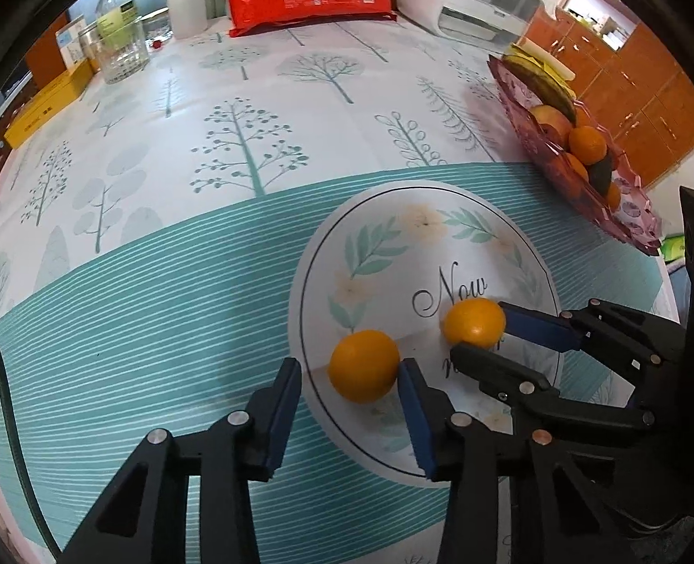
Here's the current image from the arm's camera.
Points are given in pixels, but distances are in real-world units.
Q1. What's the length of the vector from point 359,309 to point 429,407?
A1. 7.7 cm

Q2. Judging from the image, how far is point 169,153 from point 253,131?
A2. 7.0 cm

Q3. Guess how far point 359,309 is from the lens.
A3. 15.1 cm

Q4. If I'm looking through this camera, how far away is point 394,510?
A4. 11.5 cm

Q5. I need the actual distance from point 119,290 to point 394,510, not the on-screen one.
A5. 20.8 cm

